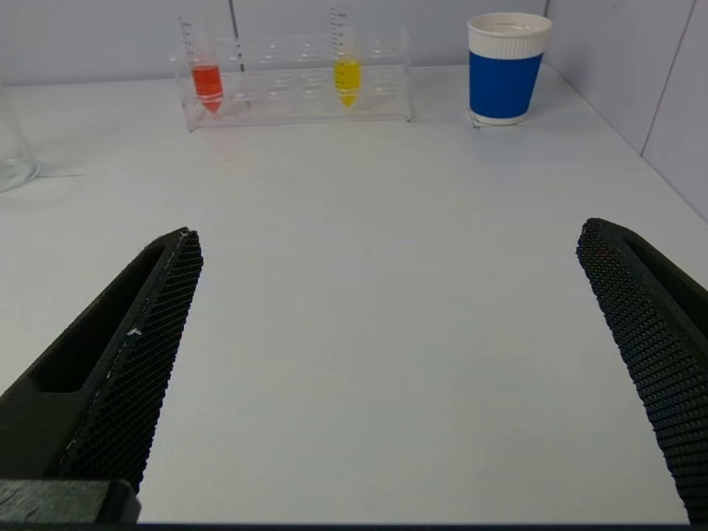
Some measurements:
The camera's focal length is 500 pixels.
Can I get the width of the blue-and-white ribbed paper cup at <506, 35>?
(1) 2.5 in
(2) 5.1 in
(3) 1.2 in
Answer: 1
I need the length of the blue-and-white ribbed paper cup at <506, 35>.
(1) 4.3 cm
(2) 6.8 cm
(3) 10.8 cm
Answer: 3
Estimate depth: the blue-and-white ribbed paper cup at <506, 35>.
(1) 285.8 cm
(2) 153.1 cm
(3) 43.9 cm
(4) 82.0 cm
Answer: 3
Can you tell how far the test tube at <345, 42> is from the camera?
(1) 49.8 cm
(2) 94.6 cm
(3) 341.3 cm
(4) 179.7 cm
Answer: 1
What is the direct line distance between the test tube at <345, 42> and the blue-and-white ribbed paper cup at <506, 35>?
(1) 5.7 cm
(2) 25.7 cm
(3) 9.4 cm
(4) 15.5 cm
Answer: 4
